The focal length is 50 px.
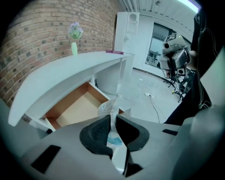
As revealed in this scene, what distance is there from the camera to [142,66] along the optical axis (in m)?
2.580

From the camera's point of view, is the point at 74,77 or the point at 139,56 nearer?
the point at 74,77

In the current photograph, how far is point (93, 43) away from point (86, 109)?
44.17 inches

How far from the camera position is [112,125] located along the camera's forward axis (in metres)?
0.099

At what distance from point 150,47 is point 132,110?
329.2 centimetres

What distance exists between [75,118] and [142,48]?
10.578 feet

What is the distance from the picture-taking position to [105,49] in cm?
118.1

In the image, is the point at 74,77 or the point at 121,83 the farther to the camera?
the point at 121,83

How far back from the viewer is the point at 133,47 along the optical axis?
207.1cm

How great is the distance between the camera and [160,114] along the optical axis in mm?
742

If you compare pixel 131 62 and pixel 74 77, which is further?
pixel 131 62

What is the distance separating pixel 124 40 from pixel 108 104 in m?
2.571

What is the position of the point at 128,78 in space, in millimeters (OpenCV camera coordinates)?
(503, -355, 1722)

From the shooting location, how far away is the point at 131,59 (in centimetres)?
137.7

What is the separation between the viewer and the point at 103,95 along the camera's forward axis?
320mm

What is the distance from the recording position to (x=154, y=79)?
6.946ft

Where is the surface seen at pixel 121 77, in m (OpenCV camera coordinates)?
(0.178, -0.271, 1.212)
